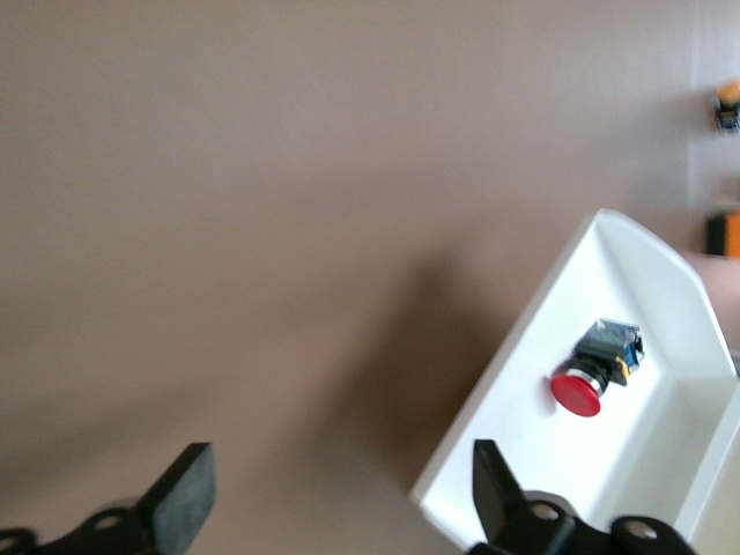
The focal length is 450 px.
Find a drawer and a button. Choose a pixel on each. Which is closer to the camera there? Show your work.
Drawer: pixel (648, 279), depth: about 38.2 cm
Button: pixel (584, 387), depth: about 33.9 cm
Depths: 33.9 < 38.2
Closer to the camera: button
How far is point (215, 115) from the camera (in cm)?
31.6
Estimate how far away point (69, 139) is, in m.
0.271
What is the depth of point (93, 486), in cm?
31.0
